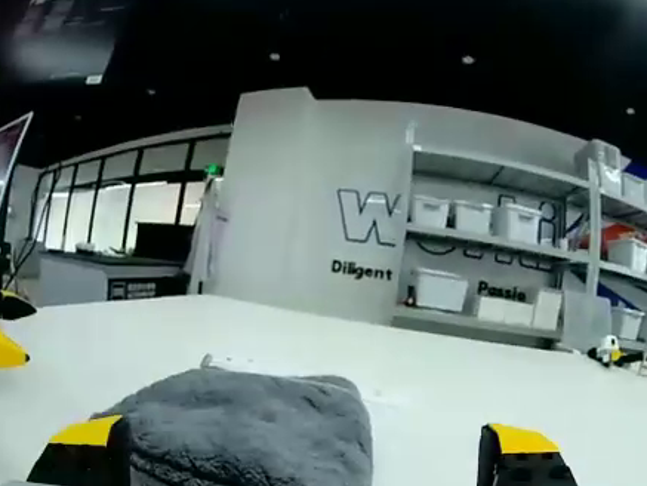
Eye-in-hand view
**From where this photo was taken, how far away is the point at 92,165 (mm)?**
4346 millimetres

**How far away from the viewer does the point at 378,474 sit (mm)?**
201 millimetres

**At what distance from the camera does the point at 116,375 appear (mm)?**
291 millimetres

